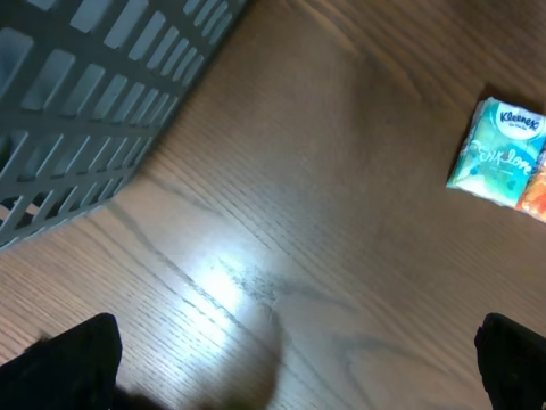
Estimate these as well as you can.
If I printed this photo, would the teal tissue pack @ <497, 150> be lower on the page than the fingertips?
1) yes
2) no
2
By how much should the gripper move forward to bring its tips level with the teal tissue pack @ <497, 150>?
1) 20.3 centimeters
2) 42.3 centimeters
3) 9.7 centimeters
1
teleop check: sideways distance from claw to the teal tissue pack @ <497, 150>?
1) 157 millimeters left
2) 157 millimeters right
2
